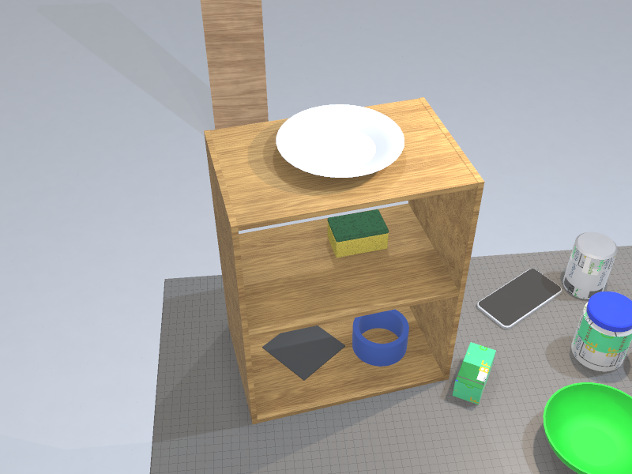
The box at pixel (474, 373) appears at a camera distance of 1.22 metres.
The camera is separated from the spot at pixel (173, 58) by 3.92 metres.
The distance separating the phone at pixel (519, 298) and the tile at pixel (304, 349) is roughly 0.42 metres.
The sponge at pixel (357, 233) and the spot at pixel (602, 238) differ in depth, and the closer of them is the sponge at pixel (357, 233).
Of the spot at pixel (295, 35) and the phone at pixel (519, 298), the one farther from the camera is the spot at pixel (295, 35).
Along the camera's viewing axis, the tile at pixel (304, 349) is 1.30 metres out.
